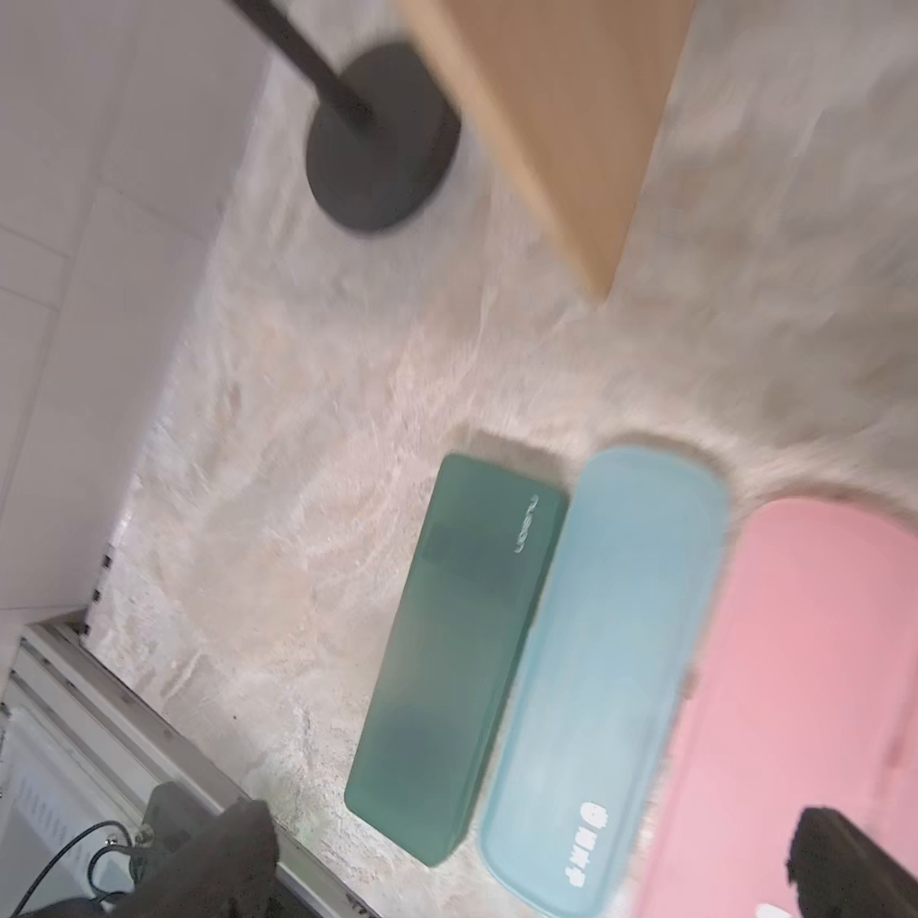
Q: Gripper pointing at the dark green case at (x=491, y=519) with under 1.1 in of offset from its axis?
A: No.
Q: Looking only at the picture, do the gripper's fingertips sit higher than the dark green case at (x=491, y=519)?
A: No.
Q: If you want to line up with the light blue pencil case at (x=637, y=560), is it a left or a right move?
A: right
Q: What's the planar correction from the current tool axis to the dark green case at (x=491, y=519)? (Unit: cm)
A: left 2.4, then down 5.3
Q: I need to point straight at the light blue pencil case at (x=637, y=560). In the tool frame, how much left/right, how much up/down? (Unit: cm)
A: right 5.3, then down 5.6
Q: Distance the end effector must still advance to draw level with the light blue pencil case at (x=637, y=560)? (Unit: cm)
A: 17.9
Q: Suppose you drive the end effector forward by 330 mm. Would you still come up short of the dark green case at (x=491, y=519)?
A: No.
